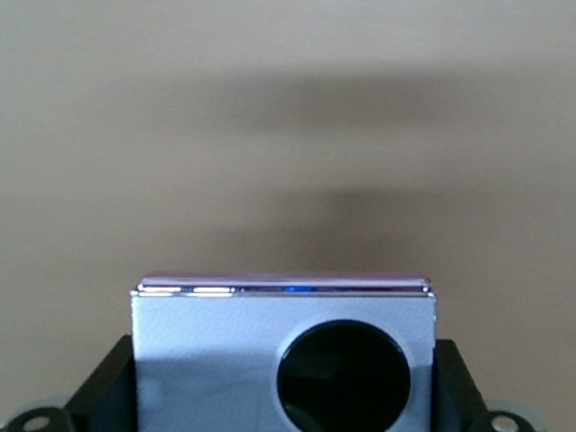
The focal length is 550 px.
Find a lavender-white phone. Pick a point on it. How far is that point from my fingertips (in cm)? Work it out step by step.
Where the fingertips would meet: at (288, 356), depth: about 16.4 cm
Lavender-white phone: at (283, 375), depth: about 12.8 cm
Ahead = object depth - fingertip depth = 12.8 - 16.4 = -3.6 cm
Right of the fingertips: about 0.1 cm
Down from the fingertips: about -0.9 cm
Distance = sqrt(ahead^2 + right^2 + down^2) = sqrt((-3.6)^2 + 0.1^2 + (-0.9)^2) = 3.7 cm
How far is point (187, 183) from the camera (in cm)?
29.4
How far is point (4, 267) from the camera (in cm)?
31.3
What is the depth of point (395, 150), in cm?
28.1
